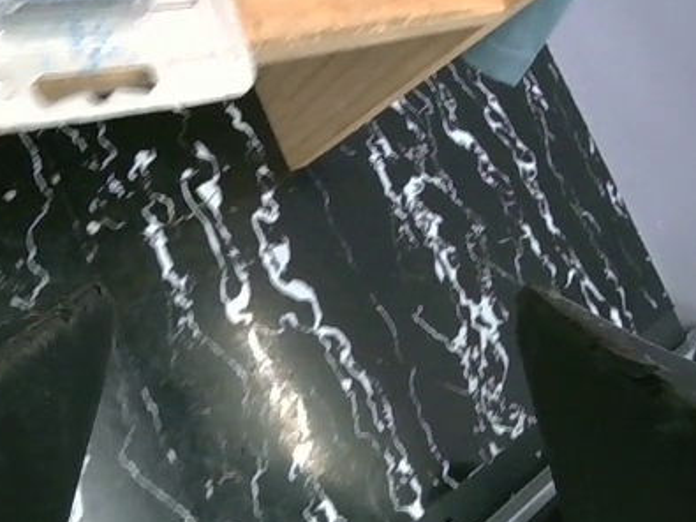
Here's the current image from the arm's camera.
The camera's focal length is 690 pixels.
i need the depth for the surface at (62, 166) Depth: 39.9 cm.
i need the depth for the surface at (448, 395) Depth: 51.4 cm.
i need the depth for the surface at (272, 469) Depth: 42.6 cm.
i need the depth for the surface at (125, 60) Depth: 19.8 cm.
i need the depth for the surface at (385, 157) Depth: 53.8 cm.
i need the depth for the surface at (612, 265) Depth: 66.1 cm.
